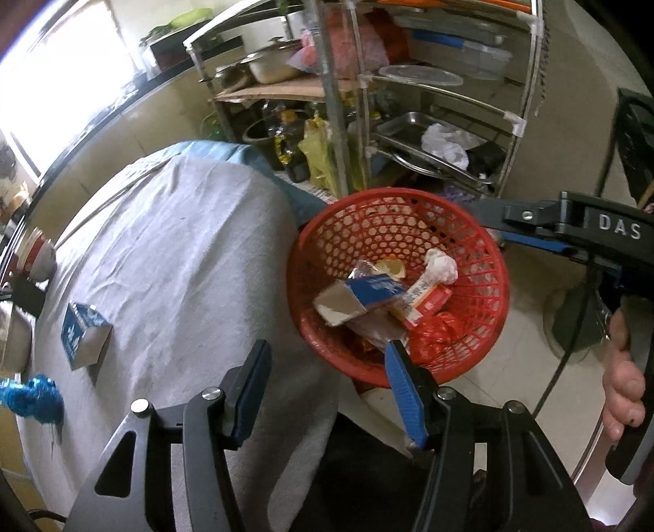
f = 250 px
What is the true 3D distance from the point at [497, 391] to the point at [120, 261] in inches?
38.3

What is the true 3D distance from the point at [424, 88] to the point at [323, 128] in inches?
14.3

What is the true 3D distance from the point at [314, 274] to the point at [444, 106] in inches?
30.5

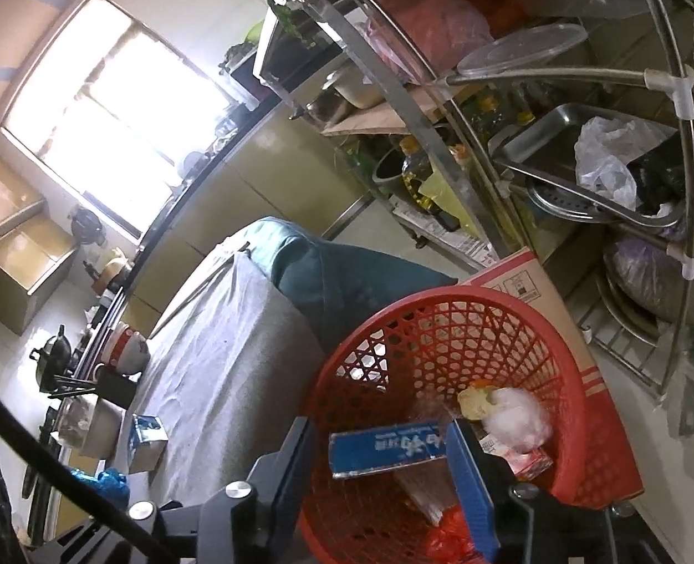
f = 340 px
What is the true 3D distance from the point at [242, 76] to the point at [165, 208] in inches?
32.2

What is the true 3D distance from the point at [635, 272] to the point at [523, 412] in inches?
15.2

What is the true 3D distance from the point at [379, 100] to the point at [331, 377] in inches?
25.5

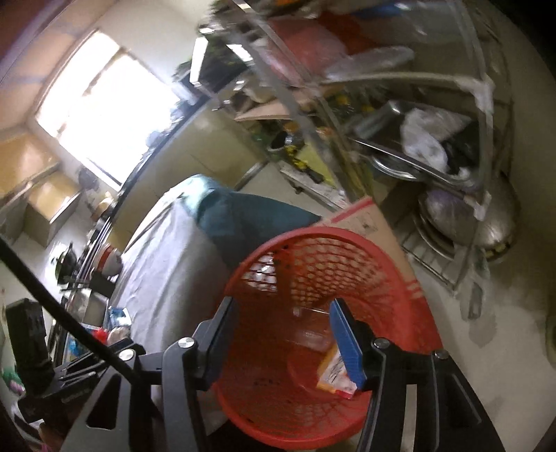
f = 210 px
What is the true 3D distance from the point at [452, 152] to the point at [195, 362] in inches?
15.1

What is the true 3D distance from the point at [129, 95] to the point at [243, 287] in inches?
92.7

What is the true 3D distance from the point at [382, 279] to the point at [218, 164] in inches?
63.7

